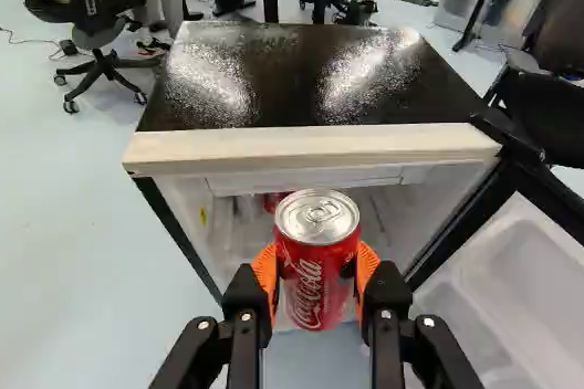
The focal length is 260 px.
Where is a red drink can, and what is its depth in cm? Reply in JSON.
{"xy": [317, 221], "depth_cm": 13.8}
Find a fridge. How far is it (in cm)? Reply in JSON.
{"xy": [543, 290], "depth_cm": 31.9}
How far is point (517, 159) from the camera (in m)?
0.316
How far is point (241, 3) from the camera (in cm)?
283.8
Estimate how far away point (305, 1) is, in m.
2.829
